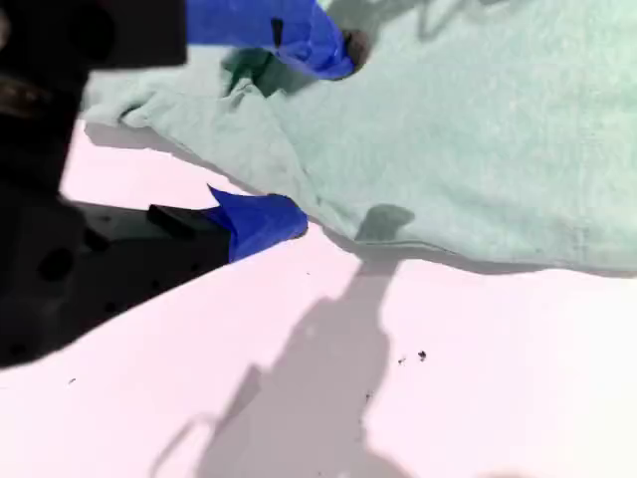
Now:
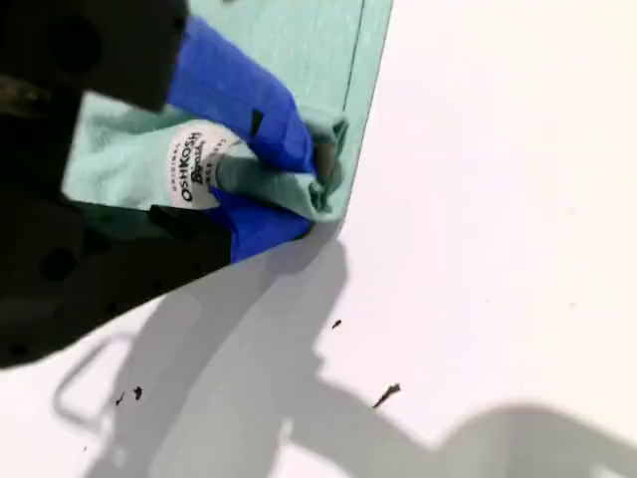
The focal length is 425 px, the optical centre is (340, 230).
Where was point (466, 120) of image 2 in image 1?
out of view
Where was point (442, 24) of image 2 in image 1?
out of view
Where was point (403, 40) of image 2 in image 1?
out of view
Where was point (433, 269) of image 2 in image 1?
out of view
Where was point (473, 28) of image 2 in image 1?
out of view
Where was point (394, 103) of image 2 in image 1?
out of view
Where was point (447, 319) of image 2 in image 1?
out of view
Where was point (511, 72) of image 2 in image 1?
out of view
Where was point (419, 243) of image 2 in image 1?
out of view
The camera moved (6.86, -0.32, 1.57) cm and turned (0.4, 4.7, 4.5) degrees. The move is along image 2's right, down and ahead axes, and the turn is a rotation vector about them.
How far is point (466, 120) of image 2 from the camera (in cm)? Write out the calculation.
Same point in image 1: out of view, so can't triangulate
Depth by eye ≈ 11.2 cm
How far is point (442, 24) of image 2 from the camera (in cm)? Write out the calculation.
Same point in image 1: out of view, so can't triangulate
Depth by eye ≈ 12.2 cm
